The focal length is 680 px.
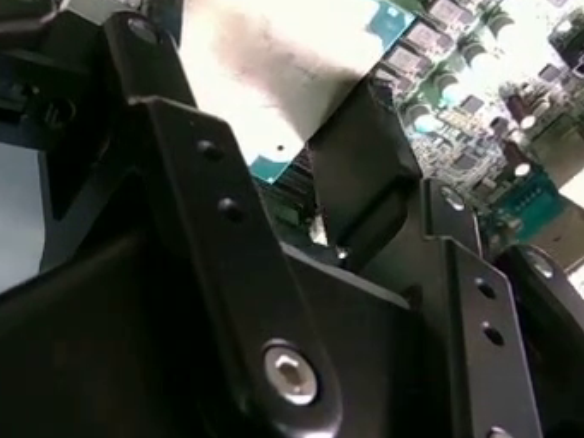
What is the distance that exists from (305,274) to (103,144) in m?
0.041

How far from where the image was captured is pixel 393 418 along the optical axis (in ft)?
0.274

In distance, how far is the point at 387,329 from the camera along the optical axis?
0.097 metres

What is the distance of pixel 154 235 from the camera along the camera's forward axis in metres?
0.082

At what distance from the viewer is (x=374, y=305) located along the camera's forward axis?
0.326 ft

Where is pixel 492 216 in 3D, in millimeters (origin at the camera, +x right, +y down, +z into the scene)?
(83, -2, 295)

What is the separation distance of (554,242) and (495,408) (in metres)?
0.208

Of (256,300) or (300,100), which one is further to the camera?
(300,100)

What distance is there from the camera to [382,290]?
0.107 meters

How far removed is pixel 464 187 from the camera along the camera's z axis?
284 millimetres

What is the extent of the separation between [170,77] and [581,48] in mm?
178

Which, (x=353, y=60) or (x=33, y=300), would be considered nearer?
(x=33, y=300)

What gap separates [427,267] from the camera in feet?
0.364

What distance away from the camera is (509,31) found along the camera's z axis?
0.231m

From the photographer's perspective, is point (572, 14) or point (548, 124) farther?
point (548, 124)

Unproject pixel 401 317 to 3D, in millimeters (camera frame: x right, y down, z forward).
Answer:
(15, 14, 101)

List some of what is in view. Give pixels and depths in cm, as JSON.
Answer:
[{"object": "cpu", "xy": [271, 48], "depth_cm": 14.9}]

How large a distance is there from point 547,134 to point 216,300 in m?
0.225
